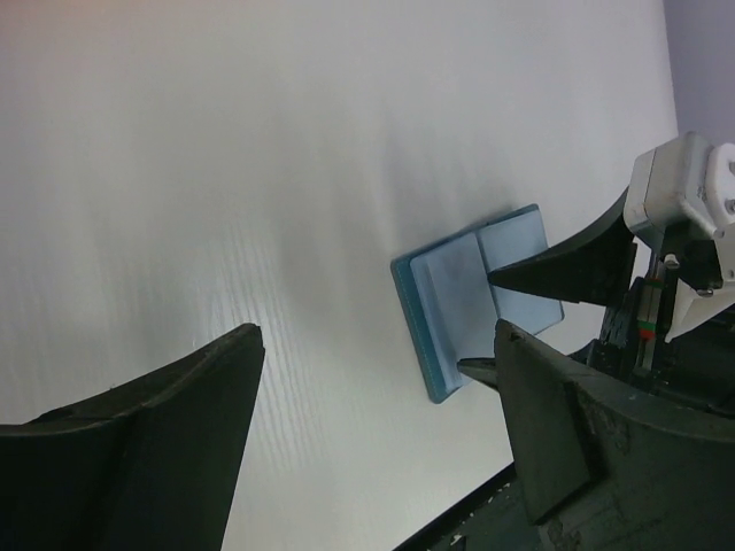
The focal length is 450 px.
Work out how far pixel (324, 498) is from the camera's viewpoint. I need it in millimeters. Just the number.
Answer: 251
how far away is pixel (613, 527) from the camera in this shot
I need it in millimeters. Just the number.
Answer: 74
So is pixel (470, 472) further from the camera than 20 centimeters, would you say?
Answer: yep
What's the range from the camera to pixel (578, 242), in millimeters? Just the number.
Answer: 270
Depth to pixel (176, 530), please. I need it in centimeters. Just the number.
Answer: 9
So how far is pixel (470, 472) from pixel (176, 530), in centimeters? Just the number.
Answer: 28
